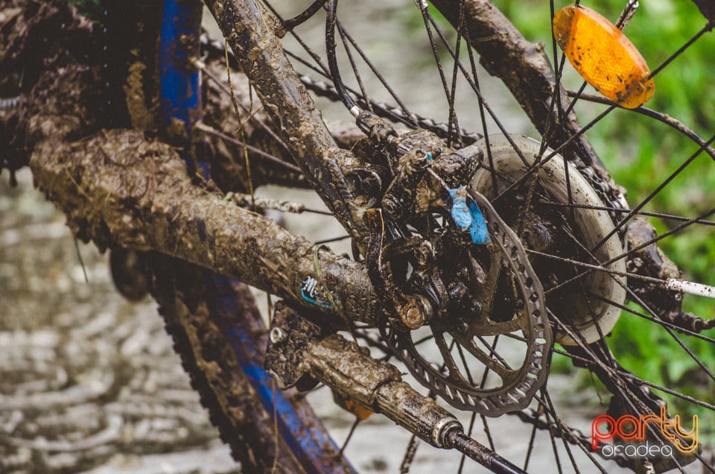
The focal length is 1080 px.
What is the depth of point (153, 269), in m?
1.05
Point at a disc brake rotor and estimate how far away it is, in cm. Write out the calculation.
Pixel: (483, 327)
Edges: (468, 408), (501, 220)
Span in the image = √((501 − 468)² + (408 − 220)²) = 191 px
Real span ≈ 14.4 cm
Distance from the camera = focal length × real span ÷ span in the image = 1080 × 14.4 ÷ 191 = 81.4 cm
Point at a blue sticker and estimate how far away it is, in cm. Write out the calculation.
Pixel: (468, 216)
Edges: (453, 189), (484, 242)
Span in the image = √((484 − 453)² + (242 − 189)²) = 61 px
Real span ≈ 4.4 cm
Distance from the camera = focal length × real span ÷ span in the image = 1080 × 4.4 ÷ 61 = 77.9 cm
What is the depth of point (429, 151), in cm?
79.1
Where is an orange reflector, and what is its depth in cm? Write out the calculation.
Pixel: (603, 56)
Edges: (559, 10), (646, 101)
Span in the image = √((646 − 559)² + (101 − 10)²) = 126 px
Real span ≈ 8.8 cm
Distance from the camera = focal length × real span ÷ span in the image = 1080 × 8.8 ÷ 126 = 75.4 cm
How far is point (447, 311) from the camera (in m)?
0.82
